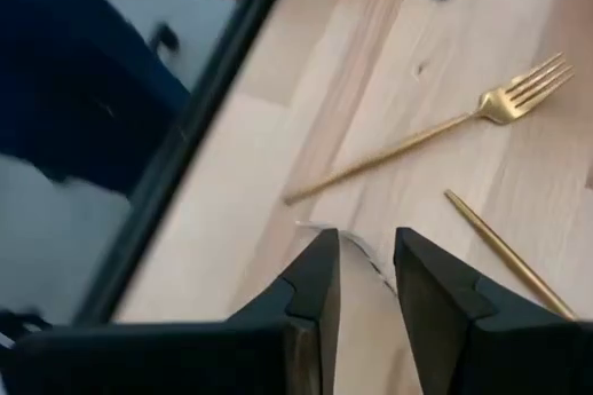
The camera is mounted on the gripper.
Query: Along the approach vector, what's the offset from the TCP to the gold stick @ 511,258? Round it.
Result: Looks like 8 centimeters.
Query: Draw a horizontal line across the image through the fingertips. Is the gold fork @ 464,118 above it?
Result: Yes.
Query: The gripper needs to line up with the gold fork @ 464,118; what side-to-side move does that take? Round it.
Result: About 7 centimeters to the right.
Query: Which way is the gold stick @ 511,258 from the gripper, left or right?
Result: Right, that's it.
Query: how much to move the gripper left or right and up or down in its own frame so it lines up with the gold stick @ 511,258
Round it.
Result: It's 9 centimeters to the right and 5 centimeters down in the gripper's frame.
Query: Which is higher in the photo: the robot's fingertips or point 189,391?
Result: In the photo, the robot's fingertips appear higher than point 189,391.
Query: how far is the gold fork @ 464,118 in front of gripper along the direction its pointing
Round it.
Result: About 13 centimeters, forward only.
